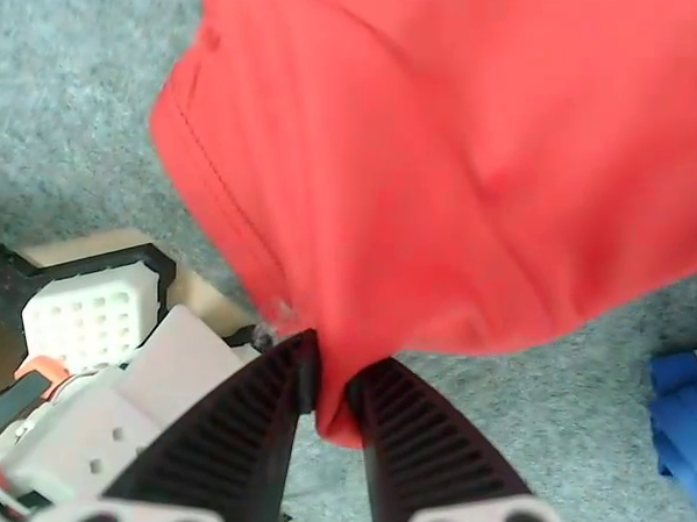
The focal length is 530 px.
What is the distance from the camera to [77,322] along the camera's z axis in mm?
209

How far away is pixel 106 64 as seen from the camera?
175 mm

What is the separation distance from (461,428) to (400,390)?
0.017m

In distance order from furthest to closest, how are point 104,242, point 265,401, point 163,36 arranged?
point 104,242, point 163,36, point 265,401

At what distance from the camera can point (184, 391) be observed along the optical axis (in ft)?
0.652

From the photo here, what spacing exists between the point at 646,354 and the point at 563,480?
8.3 cm

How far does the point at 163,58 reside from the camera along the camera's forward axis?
0.563 ft

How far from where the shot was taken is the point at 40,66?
0.178 meters

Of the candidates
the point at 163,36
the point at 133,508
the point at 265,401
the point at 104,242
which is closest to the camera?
the point at 133,508

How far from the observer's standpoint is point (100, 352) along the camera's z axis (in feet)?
0.701

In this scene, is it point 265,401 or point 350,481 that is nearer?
point 265,401

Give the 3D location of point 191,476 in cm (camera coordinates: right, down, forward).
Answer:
(-2.5, 3.4, 8.4)

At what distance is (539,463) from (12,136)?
0.853 feet

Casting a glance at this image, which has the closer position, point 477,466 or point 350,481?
point 477,466

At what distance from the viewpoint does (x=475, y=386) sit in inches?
9.00

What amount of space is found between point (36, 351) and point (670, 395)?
238 millimetres

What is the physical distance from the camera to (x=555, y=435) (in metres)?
0.238

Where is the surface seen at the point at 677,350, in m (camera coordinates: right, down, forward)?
(0.128, 0.035, 0.205)

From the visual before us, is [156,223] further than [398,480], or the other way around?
[156,223]

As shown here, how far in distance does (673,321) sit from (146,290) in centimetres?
20.3

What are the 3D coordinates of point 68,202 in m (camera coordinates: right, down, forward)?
(-0.108, -0.023, 0.206)

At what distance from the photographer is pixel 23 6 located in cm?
16.9
